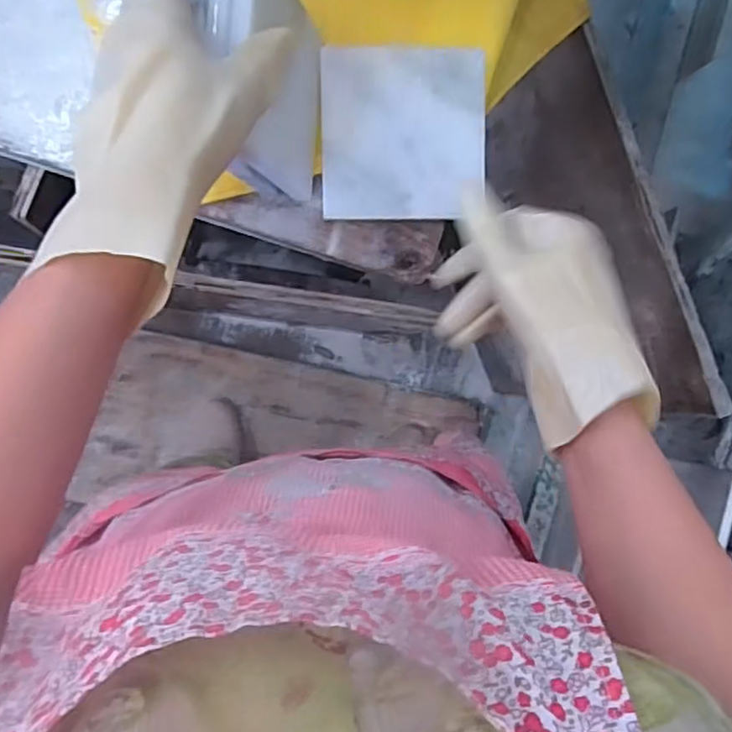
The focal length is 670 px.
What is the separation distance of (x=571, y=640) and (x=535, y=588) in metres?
0.027

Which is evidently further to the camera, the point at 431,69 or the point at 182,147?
the point at 431,69

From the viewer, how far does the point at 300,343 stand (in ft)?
3.877

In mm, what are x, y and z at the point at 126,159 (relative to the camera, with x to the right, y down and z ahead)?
(-97, -83, 270)

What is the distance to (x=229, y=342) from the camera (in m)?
1.181

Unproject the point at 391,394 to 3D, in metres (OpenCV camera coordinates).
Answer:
(0.045, 0.052, 1.187)

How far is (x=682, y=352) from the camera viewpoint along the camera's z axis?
26.17 inches

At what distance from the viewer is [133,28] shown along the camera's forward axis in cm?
28.4

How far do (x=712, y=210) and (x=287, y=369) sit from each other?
0.931 meters

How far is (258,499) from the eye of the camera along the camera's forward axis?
33.2cm

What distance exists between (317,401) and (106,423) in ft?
1.204

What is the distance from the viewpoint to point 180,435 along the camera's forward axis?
111.6cm

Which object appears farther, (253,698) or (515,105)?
(515,105)

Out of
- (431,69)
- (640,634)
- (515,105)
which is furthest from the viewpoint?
(515,105)

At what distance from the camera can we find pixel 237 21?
31.9cm

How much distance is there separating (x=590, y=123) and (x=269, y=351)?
26.95 inches

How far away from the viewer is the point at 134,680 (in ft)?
0.546

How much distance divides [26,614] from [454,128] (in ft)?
1.117

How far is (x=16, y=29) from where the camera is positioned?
15.42 inches

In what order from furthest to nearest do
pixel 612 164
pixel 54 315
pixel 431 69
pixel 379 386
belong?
1. pixel 379 386
2. pixel 612 164
3. pixel 431 69
4. pixel 54 315

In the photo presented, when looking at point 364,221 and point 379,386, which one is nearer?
point 364,221

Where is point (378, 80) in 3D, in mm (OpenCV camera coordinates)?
(7, -172, 406)

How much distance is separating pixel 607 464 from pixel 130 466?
97.0cm
